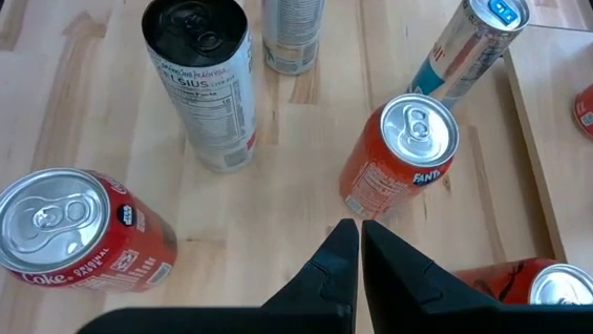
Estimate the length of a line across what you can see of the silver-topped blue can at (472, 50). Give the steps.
Actual size ≈ 5.0 cm
Endpoints: (445, 28), (490, 66)
Size in pixels = √((490 − 445)² + (66 − 28)²) = 59 px
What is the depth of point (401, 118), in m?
0.225
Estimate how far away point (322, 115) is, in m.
0.355
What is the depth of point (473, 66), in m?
0.292
